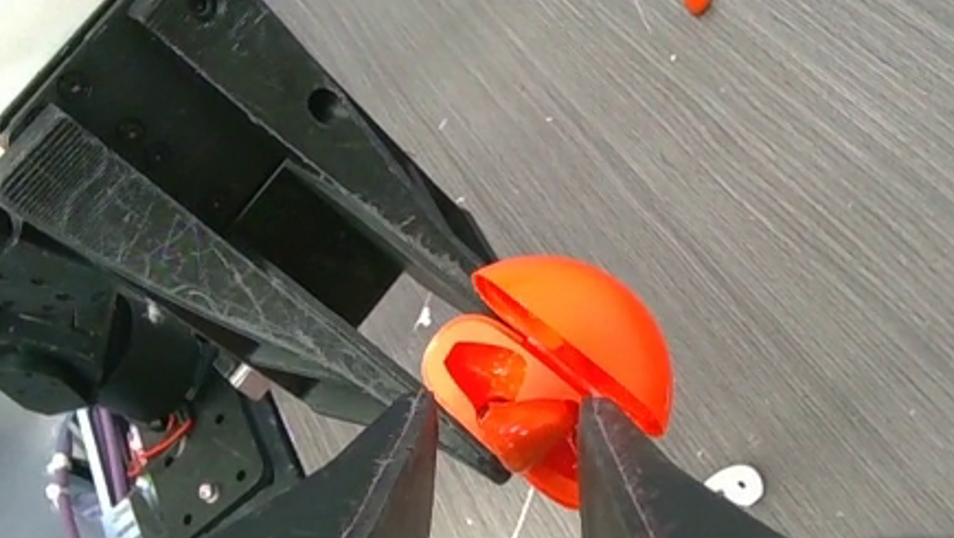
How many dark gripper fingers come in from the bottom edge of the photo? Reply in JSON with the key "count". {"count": 2}
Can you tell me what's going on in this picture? A black robotic gripper on the left holds an open, bright orange case above a grey, streaky surface. Two dark fingers reaching in from the bottom edge are at a small glossy orange piece by the case. A small white disc and a bit of something orange lie elsewhere on the surface.
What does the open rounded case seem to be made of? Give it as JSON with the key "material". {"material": "plastic"}
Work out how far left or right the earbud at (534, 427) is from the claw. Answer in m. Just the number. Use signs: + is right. +0.005
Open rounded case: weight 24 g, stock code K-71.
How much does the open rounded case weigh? The open rounded case weighs 24 g.
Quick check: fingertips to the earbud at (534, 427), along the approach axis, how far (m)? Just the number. 0.007
